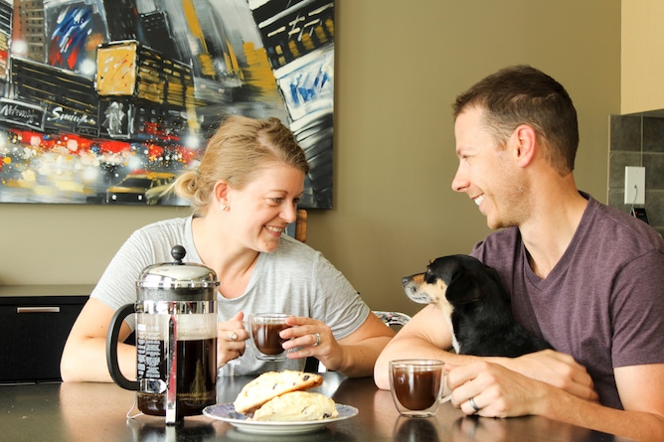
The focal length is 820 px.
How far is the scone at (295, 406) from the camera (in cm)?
117.2
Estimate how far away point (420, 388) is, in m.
1.293
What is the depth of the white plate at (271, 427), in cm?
117.3
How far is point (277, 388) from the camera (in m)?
1.216
